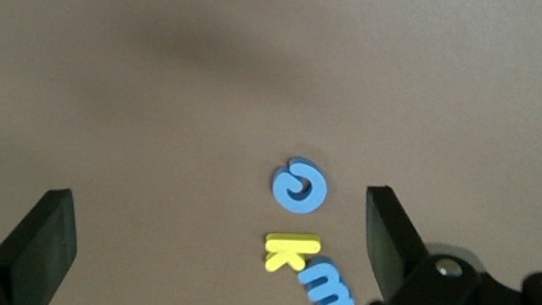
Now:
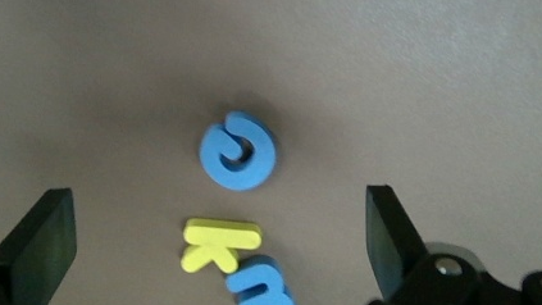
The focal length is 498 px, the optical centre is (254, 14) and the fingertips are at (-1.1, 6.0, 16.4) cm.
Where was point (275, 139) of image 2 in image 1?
[326, 175]
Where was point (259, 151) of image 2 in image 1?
[315, 185]
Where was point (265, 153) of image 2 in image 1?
[320, 186]
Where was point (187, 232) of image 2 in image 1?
[267, 244]
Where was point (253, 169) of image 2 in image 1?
[311, 198]
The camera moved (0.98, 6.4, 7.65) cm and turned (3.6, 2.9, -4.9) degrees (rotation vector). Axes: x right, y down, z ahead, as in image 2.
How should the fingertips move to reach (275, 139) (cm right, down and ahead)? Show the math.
In image 1: (326, 175)
Lens distortion: small
With the camera's turn undone = (326, 175) rotated by (-3.6, -2.9, 4.9) degrees = (286, 214)
Disparity in y = 214 - 139 = 75 px
Pixels from centre = 214 - 14 = 200 px
Depth = (focal length · move down - pixels from centre · move ahead) / disparity = (498 · 6.4 - 200 · 7.65) / 75 = (3187.2 - 1530) / 75 = 1657.2 / 75 = 22.1 cm
Right of the camera = (x - centre x) · depth / focal length = (275 - 254) · 22.1 / 498 = 0.9 cm
Down from the camera = (y - centre y) · depth / focal length = (139 - 14) · 22.1 / 498 = 5.5 cm
Offset = (right, down, depth) - fingertips = (0.9, 5.5, 22.1) - (-1.1, 6.0, 16.4) = (2.0, -0.5, 5.7) cm
Between the fingers? no
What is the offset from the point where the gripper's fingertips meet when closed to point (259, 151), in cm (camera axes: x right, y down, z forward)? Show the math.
In image 1: (315, 185)
Lens distortion: small
With the camera's turn undone = (315, 185) rotated by (-3.6, -2.9, 4.9) degrees = (274, 224)
Disparity in y = 224 - 151 = 73 px
Pixels from centre = 224 - 14 = 210 px
Depth = (focal length · move down - pixels from centre · move ahead) / disparity = (498 · 6.4 - 210 · 7.65) / 73 = (3187.2 - 1606.5) / 73 = 1580.7 / 73 = 21.7 cm
Right of the camera = (x - centre x) · depth / focal length = (259 - 254) · 21.7 / 498 = 0.2 cm
Down from the camera = (y - centre y) · depth / focal length = (151 - 14) · 21.7 / 498 = 6.0 cm
Offset = (right, down, depth) - fingertips = (0.2, 6.0, 21.7) - (-1.1, 6.0, 16.4) = (1.3, 0.0, 5.3) cm
Between the fingers? no
